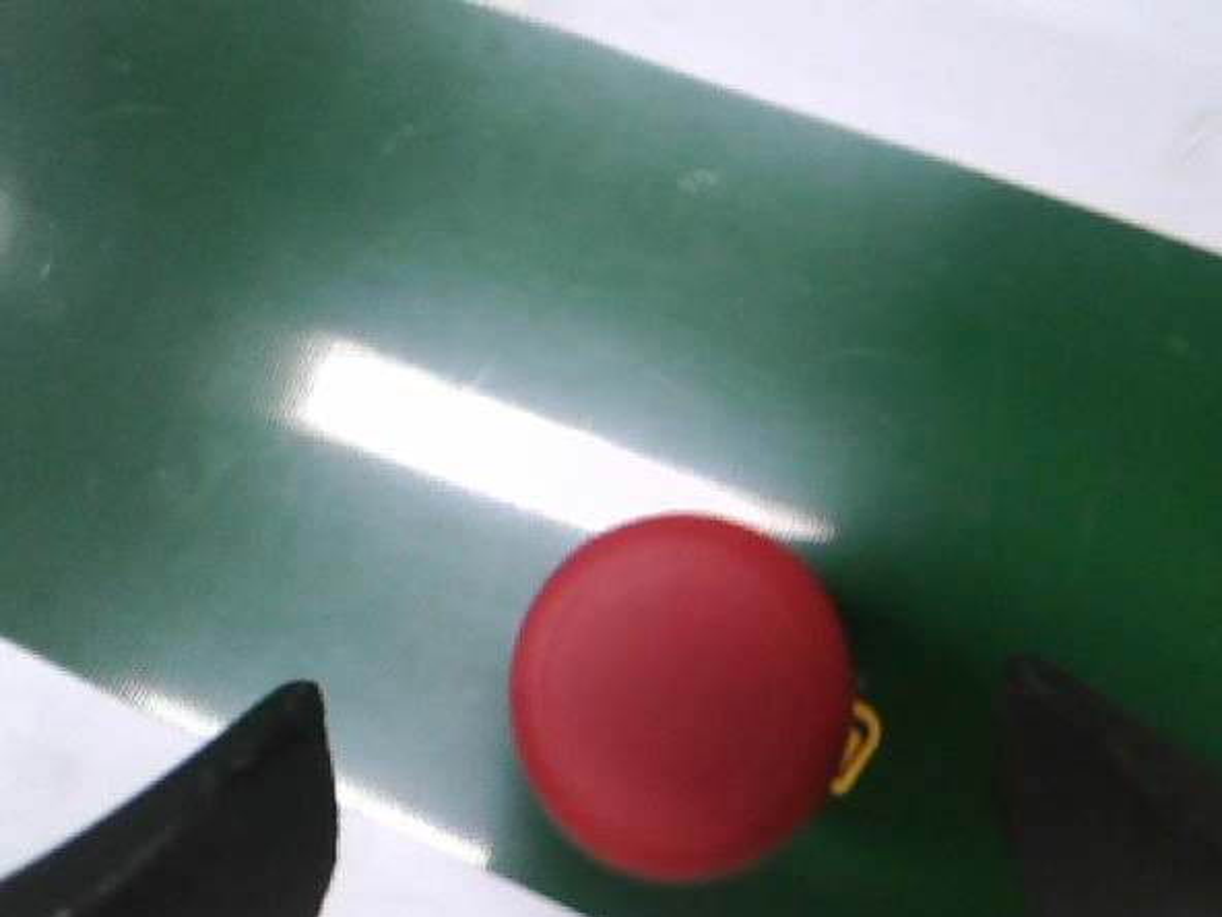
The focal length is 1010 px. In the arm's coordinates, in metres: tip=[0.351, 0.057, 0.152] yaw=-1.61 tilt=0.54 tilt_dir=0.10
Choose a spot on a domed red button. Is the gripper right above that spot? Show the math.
Domed red button: at (682, 680)
Going straight down, the gripper lands at: (680, 751)
Gap right in the picture ~ 0.001 m
Gap up in the picture ~ 0.007 m
Picture right, in the arm's axes = (cos(yaw), sin(yaw)) = (cos(-1.61), sin(-1.61)) = (-0.039, -0.999)
Picture up, in the arm's axes = (-sin(yaw), cos(yaw)) = (0.999, -0.039)
Move = gap right * picture right + gap up * picture up = 0.001 * (-0.039, -0.999) + 0.007 * (0.999, -0.039) = (0.007, -0.001) m
Target = tip + move = (0.351, 0.057) + (0.007, -0.001) = (0.358, 0.056) m
Length of the move = sqrt(0.007**2 + (-0.001)**2) = 0.007 m
Lined up (within 0.02 m)? 0.007 < 0.02, so yes
